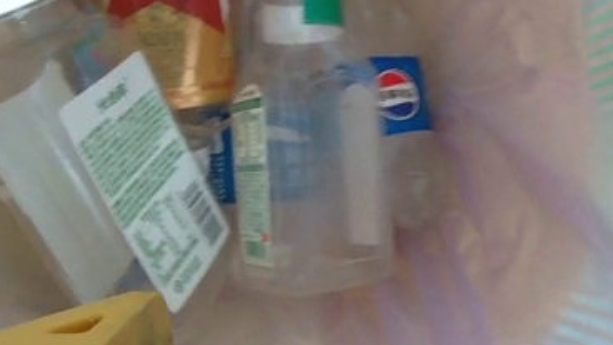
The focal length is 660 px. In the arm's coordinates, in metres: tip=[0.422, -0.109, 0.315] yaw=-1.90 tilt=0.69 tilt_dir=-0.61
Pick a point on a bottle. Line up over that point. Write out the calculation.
Bottle: pixel (310, 180)
Going straight down, the gripper lands at: (302, 257)
Error right in the image ≈ 0.003 m
Error up in the image ≈ 0.032 m
Image right, in the arm's axes = (cos(yaw), sin(yaw)) = (cos(-1.90), sin(-1.90)) = (-0.323, -0.946)
Image up, in the arm's axes = (-sin(yaw), cos(yaw)) = (0.946, -0.323)
Move = error right * image right + error up * image up = 0.003 * (-0.323, -0.946) + 0.032 * (0.946, -0.323) = (0.029, -0.013) m
New position = tip + move = (0.422, -0.109) + (0.029, -0.013) = (0.451, -0.122) m
Length of the move = sqrt(0.029^2 + (-0.013)^2) = 0.032 m
Lined up before the move (within 0.02 m)? 0.032 >= 0.02, so no
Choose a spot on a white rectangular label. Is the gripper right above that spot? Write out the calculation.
White rectangular label: pixel (120, 127)
Going straight down, the gripper lands at: (302, 257)
Error right in the image ≈ -0.070 m
Error up in the image ≈ 0.050 m
Image right, in the arm's axes = (cos(yaw), sin(yaw)) = (cos(-1.90), sin(-1.90)) = (-0.323, -0.946)
Image up, in the arm's axes = (-sin(yaw), cos(yaw)) = (0.946, -0.323)
Move = error right * image right + error up * image up = -0.070 * (-0.323, -0.946) + 0.050 * (0.946, -0.323) = (0.070, 0.050) m
New position = tip + move = (0.422, -0.109) + (0.070, 0.050) = (0.492, -0.059) m
Length of the move = sqrt(0.070^2 + 0.050^2) = 0.086 m
Lined up (within 0.02 m)? 0.086 >= 0.02, so no
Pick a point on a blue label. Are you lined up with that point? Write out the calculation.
Blue label: pixel (402, 89)
Going straight down, the gripper lands at: (302, 257)
Error right in the image ≈ 0.053 m
Error up in the image ≈ 0.080 m
Image right, in the arm's axes = (cos(yaw), sin(yaw)) = (cos(-1.90), sin(-1.90)) = (-0.323, -0.946)
Image up, in the arm's axes = (-sin(yaw), cos(yaw)) = (0.946, -0.323)
Move = error right * image right + error up * image up = 0.053 * (-0.323, -0.946) + 0.080 * (0.946, -0.323) = (0.059, -0.076) m
New position = tip + move = (0.422, -0.109) + (0.059, -0.076) = (0.481, -0.185) m
Length of the move = sqrt(0.059^2 + (-0.076)^2) = 0.096 m
Lined up (within 0.02 m)? 0.096 >= 0.02, so no
